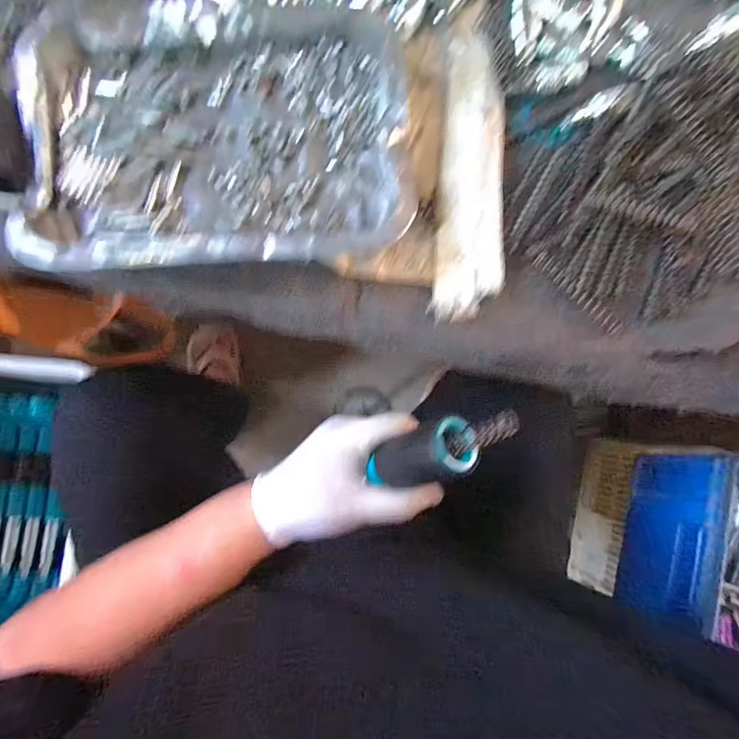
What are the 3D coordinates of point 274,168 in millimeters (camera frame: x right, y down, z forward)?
(-69, -144, 270)

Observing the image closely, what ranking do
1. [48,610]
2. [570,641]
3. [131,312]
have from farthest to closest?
[131,312]
[570,641]
[48,610]

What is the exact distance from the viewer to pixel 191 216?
0.861ft

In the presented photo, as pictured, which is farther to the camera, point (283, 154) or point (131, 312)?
point (131, 312)

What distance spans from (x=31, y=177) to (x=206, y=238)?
0.122 metres

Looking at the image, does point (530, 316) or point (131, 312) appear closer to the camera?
point (530, 316)

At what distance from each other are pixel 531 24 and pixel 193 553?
0.452m

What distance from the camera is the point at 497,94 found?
11.14 inches

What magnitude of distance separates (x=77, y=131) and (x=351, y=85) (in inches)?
7.65

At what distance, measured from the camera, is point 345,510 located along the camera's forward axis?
24.0 cm

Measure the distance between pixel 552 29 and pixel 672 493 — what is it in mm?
535

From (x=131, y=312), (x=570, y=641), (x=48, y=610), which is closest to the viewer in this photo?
(x=48, y=610)

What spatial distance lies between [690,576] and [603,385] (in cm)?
35.1

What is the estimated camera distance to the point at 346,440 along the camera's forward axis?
249mm

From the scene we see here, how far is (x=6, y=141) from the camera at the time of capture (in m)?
0.242

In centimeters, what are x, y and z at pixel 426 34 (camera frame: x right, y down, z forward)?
(4.4, -26.1, 30.1)

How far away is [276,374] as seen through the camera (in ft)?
2.748

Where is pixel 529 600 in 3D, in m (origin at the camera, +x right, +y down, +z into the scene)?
(0.118, 0.172, 0.284)

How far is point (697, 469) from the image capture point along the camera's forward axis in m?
0.496

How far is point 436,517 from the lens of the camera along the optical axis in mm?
331

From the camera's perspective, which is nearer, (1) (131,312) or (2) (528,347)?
(2) (528,347)

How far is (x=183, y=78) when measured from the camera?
272 mm

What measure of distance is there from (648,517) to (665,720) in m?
0.383
